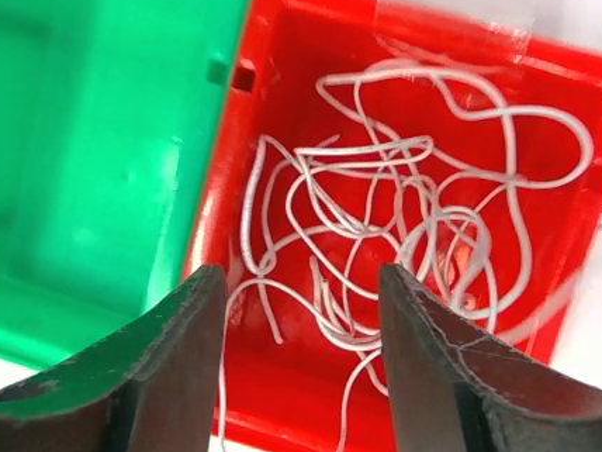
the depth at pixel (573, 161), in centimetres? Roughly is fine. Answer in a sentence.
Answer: The camera is separated from pixel (573, 161) by 18 centimetres.
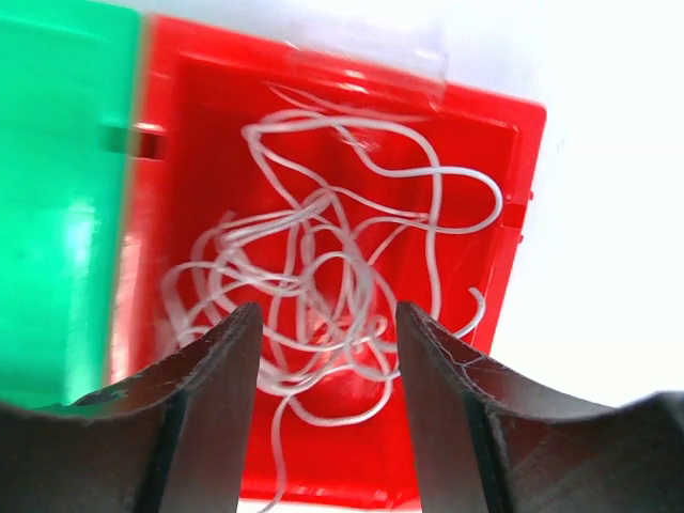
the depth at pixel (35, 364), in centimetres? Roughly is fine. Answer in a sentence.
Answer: The camera is separated from pixel (35, 364) by 21 centimetres.
